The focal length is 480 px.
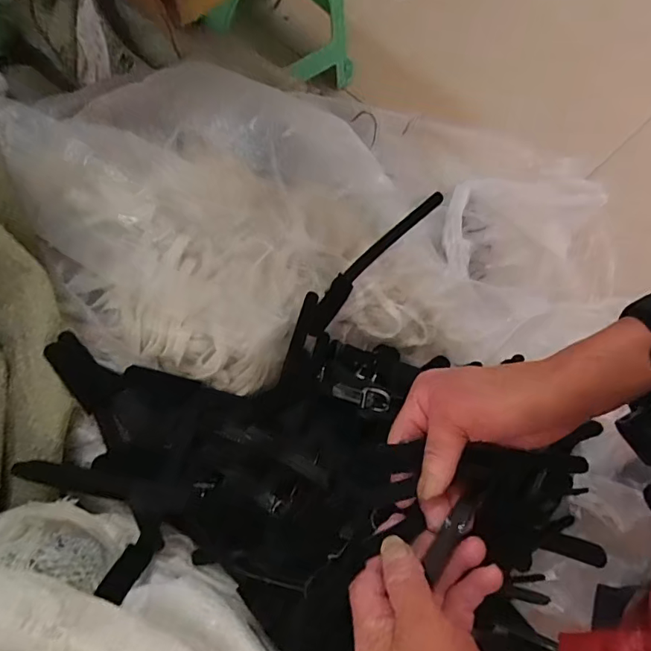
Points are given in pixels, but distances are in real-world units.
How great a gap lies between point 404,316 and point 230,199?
0.16m

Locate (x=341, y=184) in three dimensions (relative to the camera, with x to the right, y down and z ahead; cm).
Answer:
(1.2, -10.5, 36.4)

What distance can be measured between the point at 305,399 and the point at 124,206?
19.3 centimetres

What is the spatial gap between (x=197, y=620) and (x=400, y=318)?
254 millimetres

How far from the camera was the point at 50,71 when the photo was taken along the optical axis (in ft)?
1.84

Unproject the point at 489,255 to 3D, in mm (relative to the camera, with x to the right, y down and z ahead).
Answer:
(167, -70, 488)

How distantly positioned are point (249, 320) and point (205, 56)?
0.25 m

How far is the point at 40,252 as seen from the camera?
36.8cm

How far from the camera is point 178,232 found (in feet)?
1.18

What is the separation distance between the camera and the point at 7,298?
32.3cm

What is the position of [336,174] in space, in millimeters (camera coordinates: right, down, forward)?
(9, -112, 363)

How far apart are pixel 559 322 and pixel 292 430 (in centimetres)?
25.3

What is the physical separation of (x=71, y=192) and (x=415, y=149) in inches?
12.50

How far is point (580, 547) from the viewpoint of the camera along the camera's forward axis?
33.7 centimetres

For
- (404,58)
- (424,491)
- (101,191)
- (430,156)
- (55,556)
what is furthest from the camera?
(404,58)

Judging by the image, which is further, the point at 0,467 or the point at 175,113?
the point at 175,113

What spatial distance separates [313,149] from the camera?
1.179ft

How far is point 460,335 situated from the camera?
0.40m

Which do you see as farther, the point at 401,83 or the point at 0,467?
the point at 401,83

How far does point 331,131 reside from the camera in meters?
0.38

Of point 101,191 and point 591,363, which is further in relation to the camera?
point 101,191

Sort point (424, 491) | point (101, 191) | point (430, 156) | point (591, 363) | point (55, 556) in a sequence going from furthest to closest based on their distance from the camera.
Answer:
point (430, 156) → point (101, 191) → point (55, 556) → point (424, 491) → point (591, 363)

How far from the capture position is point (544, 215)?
0.50 m
